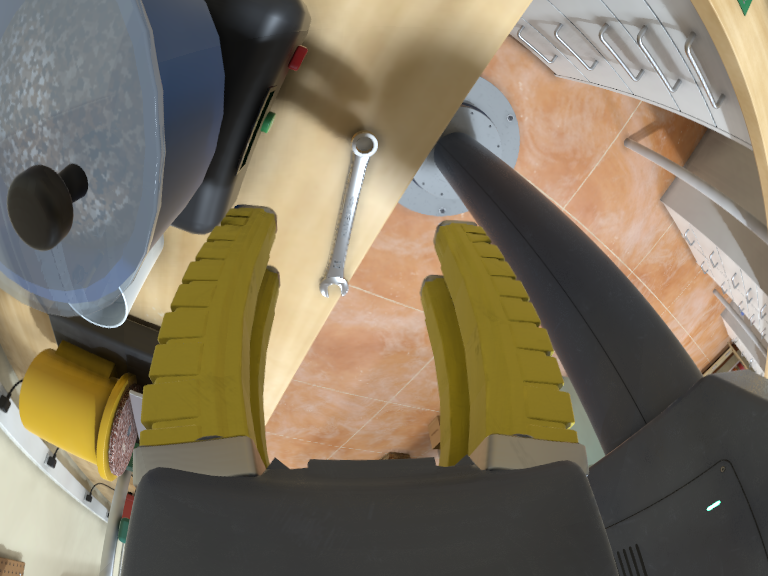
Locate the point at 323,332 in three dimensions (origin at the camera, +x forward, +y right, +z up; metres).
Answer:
(1.606, -0.297, -0.218)

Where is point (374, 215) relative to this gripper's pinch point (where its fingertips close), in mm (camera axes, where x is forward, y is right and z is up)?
(150, 5, 53)

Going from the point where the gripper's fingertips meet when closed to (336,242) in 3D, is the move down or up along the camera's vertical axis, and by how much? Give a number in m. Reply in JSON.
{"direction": "up", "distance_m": 0.030}

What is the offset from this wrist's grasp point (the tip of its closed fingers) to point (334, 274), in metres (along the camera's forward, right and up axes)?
(0.180, -0.036, 0.001)

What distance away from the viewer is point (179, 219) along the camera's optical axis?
19.6 cm

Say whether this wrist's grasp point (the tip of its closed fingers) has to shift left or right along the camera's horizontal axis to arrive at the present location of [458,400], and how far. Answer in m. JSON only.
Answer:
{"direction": "right", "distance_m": 0.038}

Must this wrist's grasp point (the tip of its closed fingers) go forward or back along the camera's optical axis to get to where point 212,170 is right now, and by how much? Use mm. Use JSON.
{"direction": "forward", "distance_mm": 34}

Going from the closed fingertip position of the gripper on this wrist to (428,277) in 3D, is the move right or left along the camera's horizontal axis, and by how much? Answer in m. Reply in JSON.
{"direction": "right", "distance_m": 0.034}

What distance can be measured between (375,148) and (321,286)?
150mm

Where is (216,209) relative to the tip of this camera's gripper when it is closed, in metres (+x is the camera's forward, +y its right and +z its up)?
(0.057, -0.101, 0.041)

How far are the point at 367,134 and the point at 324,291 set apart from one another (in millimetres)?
164

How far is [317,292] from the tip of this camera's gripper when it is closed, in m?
0.208

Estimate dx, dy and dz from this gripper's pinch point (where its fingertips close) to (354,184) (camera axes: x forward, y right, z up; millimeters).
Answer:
(122, -11, 74)

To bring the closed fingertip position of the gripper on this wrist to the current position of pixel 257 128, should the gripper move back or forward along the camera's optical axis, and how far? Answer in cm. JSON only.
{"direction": "forward", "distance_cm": 3.9}

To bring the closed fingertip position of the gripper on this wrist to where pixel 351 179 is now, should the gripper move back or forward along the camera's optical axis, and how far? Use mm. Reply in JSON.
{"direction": "forward", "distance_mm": 119}

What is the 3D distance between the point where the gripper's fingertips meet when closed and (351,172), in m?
0.142

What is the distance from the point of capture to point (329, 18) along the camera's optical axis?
0.606ft

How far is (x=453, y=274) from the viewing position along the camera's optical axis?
0.119 meters

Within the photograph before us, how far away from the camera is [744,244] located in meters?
0.802
